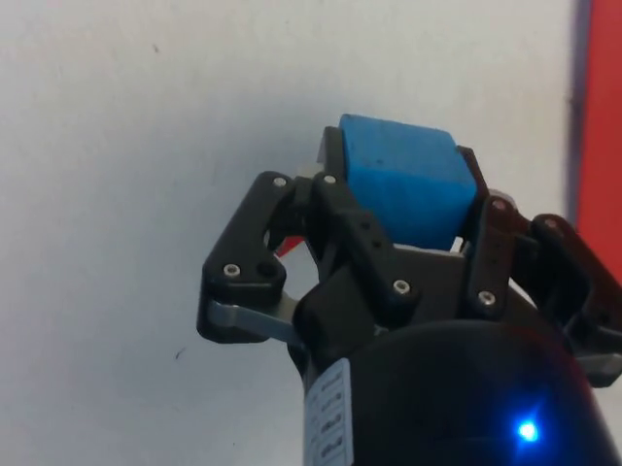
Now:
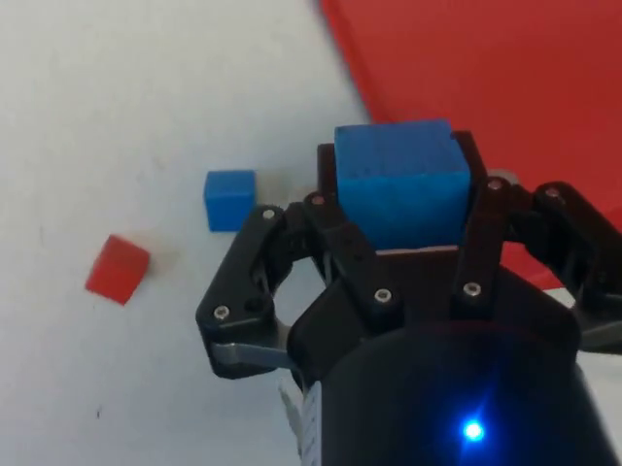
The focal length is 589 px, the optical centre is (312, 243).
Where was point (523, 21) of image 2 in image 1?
out of view
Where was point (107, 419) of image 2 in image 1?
[182, 364]
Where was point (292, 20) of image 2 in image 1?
[549, 34]
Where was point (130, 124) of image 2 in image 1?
[357, 86]
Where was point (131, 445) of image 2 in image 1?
[193, 394]
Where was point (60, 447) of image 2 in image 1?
[121, 382]
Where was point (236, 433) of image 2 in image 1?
[299, 404]
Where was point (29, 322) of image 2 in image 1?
[158, 251]
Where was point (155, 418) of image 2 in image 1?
[230, 373]
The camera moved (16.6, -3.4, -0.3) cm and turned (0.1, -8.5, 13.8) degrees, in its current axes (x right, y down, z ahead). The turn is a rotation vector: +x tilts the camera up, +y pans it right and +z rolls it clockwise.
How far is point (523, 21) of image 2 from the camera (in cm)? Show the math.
Match in image 1: out of view, so can't triangulate
Estimated depth ≈ 33.4 cm
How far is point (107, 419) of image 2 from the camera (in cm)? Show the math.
Match in image 1: (182, 364)
Lens distortion: small
Corrected for the turn = (182, 364) rotated by (-0.1, 8.5, -13.8) degrees = (302, 380)
Parallax in x = 302 - 107 = 195 px
Pixels from centre = 302 - 312 = -10 px
Depth = (focal length * move right - pixels from centre * move ahead) / parallax = (589 * 16.6 - (-10) * (-0.3)) / 195 = (9777.4 - 3) / 195 = 9774.4 / 195 = 50.1 cm
